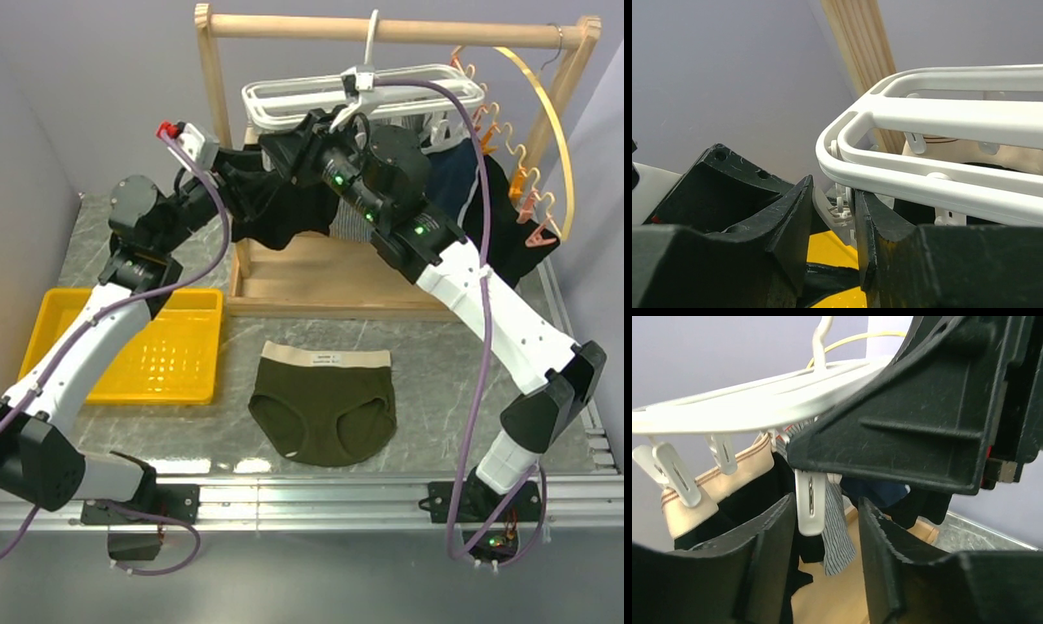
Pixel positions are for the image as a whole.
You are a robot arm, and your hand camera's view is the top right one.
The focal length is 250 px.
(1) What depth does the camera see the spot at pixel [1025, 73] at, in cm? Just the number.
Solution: 15
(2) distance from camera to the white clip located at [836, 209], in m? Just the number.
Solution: 0.16
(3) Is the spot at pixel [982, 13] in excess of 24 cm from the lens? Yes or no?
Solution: yes
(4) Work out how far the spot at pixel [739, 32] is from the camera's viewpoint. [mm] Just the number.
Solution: 570
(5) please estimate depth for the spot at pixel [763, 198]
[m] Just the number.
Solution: 0.17
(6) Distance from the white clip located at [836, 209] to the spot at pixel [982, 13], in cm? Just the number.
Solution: 41
